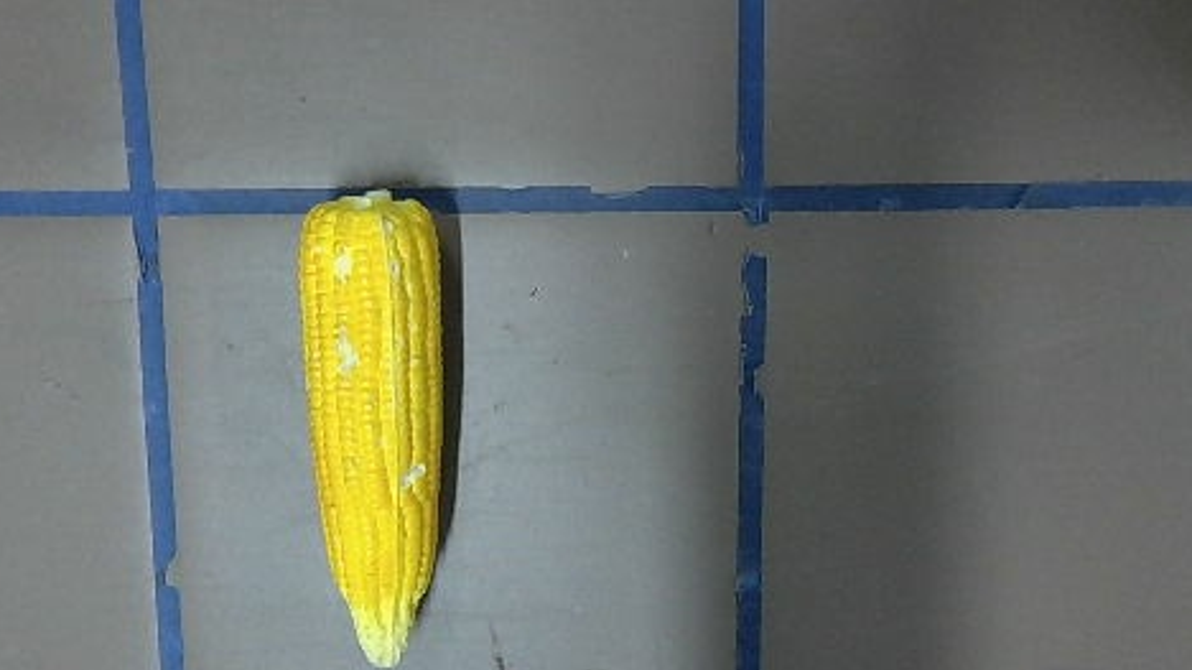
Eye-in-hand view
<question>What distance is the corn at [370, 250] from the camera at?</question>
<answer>42 cm</answer>
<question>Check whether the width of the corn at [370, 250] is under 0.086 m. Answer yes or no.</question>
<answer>yes</answer>
